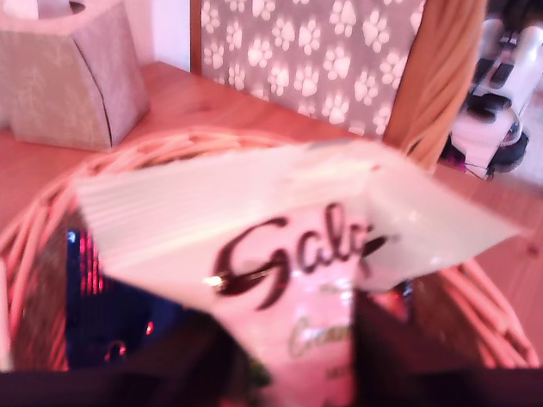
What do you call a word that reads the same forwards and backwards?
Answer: A word that reads the same in both directions is called a palindrome.
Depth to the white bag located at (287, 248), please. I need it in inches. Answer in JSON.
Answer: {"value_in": 3.4}
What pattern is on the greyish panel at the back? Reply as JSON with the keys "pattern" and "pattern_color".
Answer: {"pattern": "paw prints", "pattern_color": "white"}
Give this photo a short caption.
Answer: Candy wrapper over a wicker basket
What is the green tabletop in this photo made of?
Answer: It's not green; it's reddish-brown, wood-like.
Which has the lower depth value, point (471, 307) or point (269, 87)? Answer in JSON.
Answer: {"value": "point (471, 307)"}
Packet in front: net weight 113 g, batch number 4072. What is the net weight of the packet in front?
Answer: The packet's net weight is 113 g.
